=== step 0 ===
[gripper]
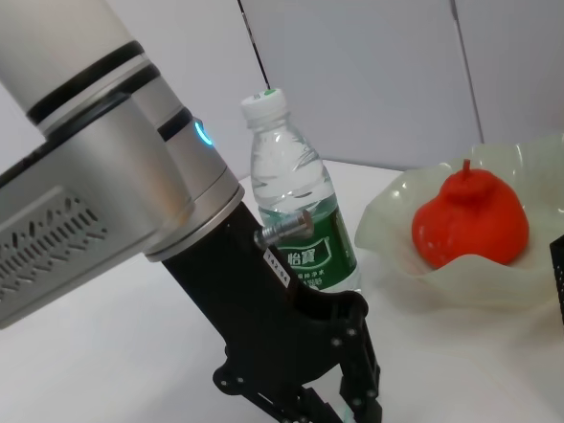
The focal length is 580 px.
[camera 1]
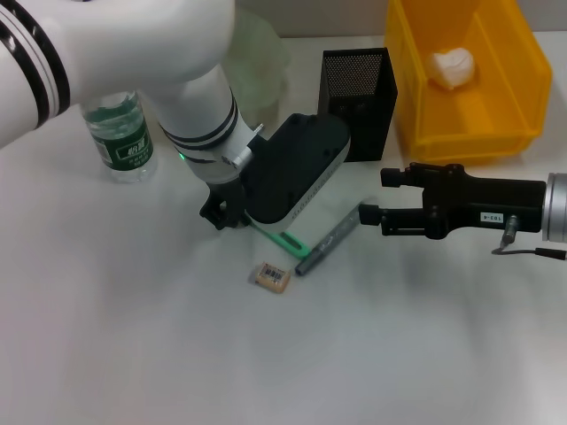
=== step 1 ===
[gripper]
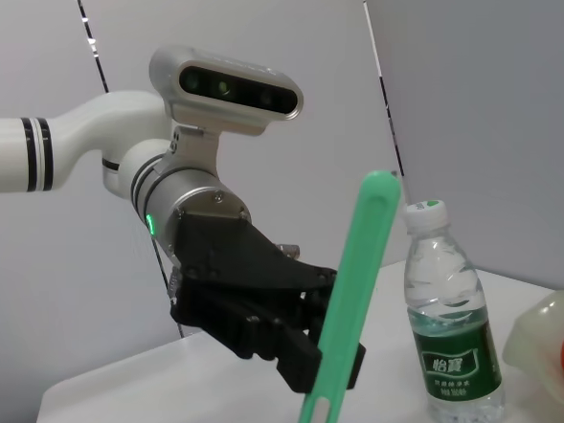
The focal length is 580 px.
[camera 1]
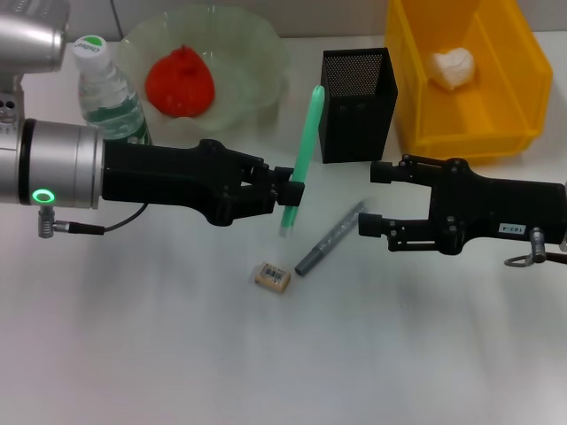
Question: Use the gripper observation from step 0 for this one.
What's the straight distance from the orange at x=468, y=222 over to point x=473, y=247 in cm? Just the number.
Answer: 1.9

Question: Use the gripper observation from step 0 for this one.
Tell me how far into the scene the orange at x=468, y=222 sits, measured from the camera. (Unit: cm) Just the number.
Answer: 42.7

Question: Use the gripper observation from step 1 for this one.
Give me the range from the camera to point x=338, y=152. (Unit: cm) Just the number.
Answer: 89.7

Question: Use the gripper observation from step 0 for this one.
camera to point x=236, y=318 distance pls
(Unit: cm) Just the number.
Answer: 25.8

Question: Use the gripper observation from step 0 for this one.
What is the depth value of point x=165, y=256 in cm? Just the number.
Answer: 23.9

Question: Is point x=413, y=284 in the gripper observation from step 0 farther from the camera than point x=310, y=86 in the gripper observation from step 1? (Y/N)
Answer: N

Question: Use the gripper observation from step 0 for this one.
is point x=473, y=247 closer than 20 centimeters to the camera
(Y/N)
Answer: N

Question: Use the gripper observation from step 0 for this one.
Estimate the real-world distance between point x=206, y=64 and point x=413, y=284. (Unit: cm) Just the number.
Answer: 52.2

